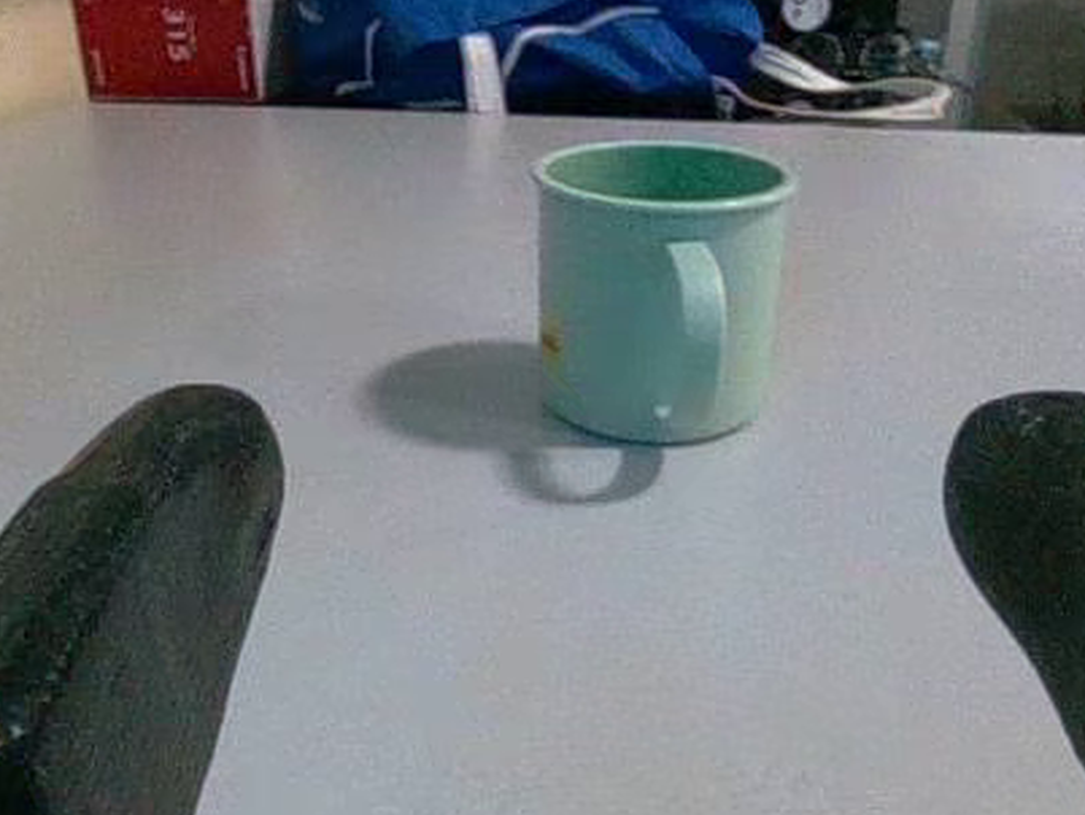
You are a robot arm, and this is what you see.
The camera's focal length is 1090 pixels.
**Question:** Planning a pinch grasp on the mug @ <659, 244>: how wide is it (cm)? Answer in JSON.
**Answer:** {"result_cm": 7.4}

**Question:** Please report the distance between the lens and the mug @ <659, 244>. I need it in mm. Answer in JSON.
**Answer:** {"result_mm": 313}

